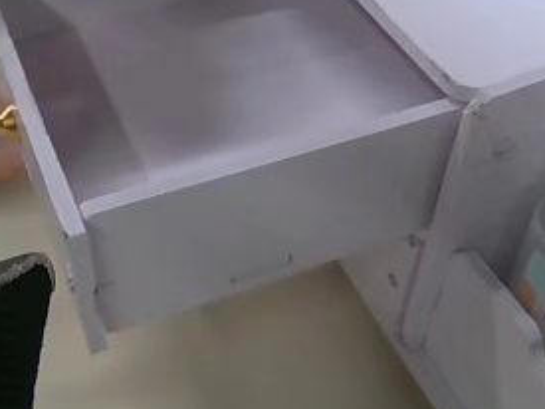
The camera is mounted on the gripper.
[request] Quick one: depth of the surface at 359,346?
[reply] 0.28 m
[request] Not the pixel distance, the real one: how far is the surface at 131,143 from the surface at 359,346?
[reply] 0.11 m
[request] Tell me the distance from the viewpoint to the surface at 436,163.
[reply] 0.22 m
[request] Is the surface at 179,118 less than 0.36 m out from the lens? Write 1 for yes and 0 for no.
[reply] 1
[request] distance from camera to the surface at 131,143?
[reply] 0.25 m
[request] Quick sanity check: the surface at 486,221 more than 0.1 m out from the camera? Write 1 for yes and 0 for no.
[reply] 1
